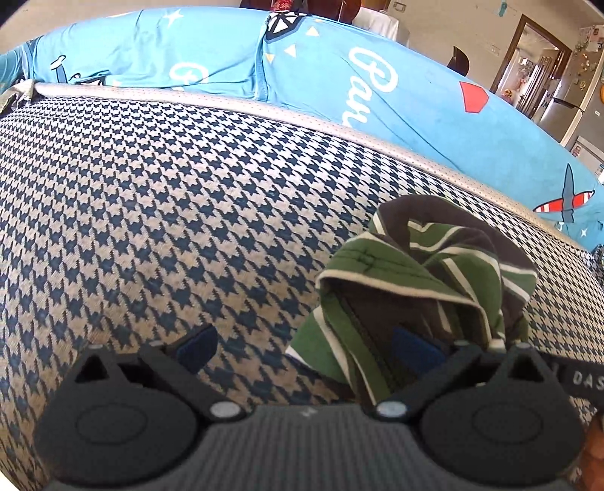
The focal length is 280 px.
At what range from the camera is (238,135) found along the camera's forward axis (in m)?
0.319

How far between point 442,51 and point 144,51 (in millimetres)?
3762

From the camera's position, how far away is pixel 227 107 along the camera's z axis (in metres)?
0.364

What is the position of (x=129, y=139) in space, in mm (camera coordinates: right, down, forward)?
(-225, -153, 277)

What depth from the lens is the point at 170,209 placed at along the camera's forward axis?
0.746 ft

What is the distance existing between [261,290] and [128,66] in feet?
1.644

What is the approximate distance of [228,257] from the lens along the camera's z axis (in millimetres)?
211

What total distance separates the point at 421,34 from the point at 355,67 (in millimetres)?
3783

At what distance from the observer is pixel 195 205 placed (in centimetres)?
23.7

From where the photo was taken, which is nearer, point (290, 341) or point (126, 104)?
point (290, 341)

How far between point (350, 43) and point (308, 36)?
0.210ft

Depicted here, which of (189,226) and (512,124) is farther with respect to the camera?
(512,124)

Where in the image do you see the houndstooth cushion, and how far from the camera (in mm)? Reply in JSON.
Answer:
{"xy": [151, 196], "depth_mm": 231}

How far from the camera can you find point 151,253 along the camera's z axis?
7.64 inches

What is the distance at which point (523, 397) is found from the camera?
0.051 m

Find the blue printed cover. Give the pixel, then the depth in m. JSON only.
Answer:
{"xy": [340, 76], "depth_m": 0.352}

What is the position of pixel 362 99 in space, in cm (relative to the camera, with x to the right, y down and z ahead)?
(8.1, -24.3, 37.0)

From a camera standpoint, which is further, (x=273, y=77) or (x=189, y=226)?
(x=273, y=77)

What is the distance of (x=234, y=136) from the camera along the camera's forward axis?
1.040 feet
